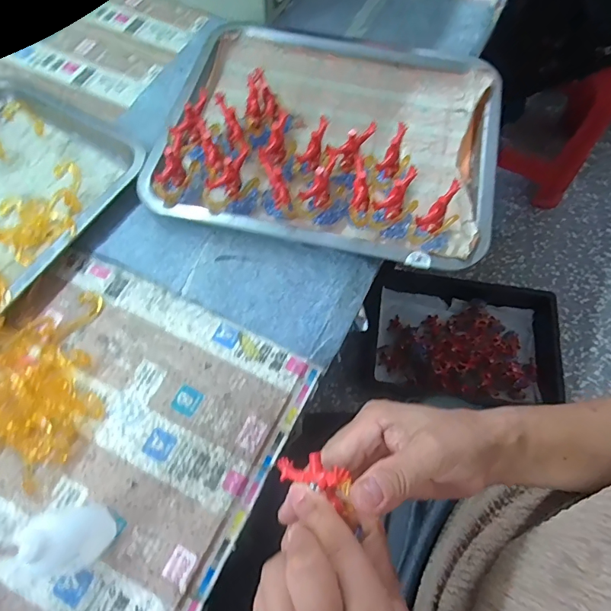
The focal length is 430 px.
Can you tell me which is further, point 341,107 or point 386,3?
point 386,3

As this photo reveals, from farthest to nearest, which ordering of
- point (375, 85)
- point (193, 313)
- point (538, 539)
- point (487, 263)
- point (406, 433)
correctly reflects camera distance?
point (487, 263), point (375, 85), point (193, 313), point (538, 539), point (406, 433)

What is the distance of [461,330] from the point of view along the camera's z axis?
1076mm

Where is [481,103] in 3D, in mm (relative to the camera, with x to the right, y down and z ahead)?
(180, -206, 443)

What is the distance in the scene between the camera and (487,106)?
0.435m

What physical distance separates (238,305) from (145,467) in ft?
0.460

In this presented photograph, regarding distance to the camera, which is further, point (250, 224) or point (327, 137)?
point (327, 137)

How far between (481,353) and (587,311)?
0.350 meters

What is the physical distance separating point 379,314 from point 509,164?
594mm

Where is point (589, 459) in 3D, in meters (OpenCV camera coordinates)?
(0.197, 0.107, 0.302)

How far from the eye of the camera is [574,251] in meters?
1.202

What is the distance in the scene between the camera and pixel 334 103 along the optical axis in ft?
1.497

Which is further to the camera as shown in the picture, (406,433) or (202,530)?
(202,530)

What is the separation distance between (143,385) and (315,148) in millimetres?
245

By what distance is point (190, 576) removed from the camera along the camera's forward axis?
0.284 m

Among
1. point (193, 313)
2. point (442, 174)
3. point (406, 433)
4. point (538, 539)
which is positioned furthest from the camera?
point (442, 174)

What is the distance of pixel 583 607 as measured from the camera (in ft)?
0.809

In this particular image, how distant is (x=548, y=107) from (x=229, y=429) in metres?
1.519

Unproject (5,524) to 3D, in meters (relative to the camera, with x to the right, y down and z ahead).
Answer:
(-0.202, 0.147, 0.292)

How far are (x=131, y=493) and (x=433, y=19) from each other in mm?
585

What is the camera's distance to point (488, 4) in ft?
1.716

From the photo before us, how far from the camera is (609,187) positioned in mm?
1287

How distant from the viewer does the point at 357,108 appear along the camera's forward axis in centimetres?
44.9
